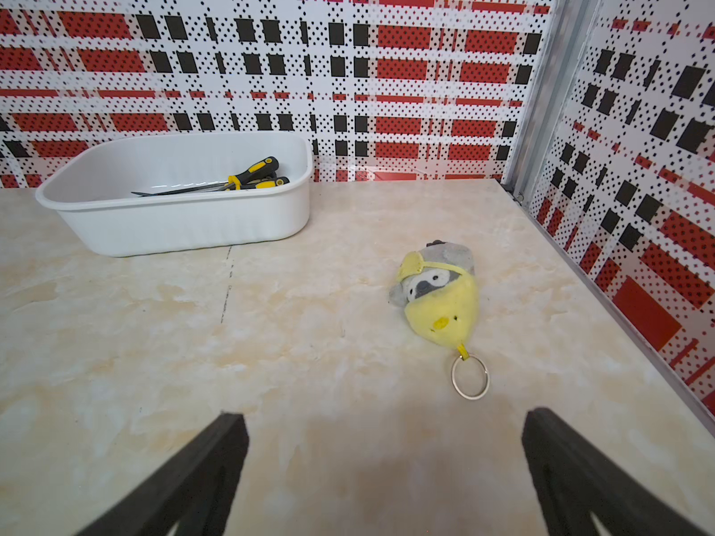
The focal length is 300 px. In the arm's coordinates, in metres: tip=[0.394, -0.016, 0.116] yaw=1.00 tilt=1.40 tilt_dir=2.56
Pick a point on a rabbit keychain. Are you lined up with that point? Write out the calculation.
Rabbit keychain: at (436, 293)
Spot straight below the gripper: below the image
Gap right in the image ≈ 0.041 m
Gap up in the image ≈ 0.119 m
Image right, in the arm's axes = (cos(yaw), sin(yaw)) = (cos(1.00), sin(1.00)) = (0.540, 0.841)
Image up, in the arm's axes = (-sin(yaw), cos(yaw)) = (-0.841, 0.540)
Move = gap right · image right + gap up · image up = 0.041 · (0.540, 0.841) + 0.119 · (-0.841, 0.540) = (-0.078, 0.099) m
Target = tip + move = (0.394, -0.016) + (-0.078, 0.099) = (0.316, 0.083) m
Length of the move = √((-0.078)² + 0.099²) = 0.126 m
Lined up (within 0.02 m)? 0.126 ≥ 0.02, so no
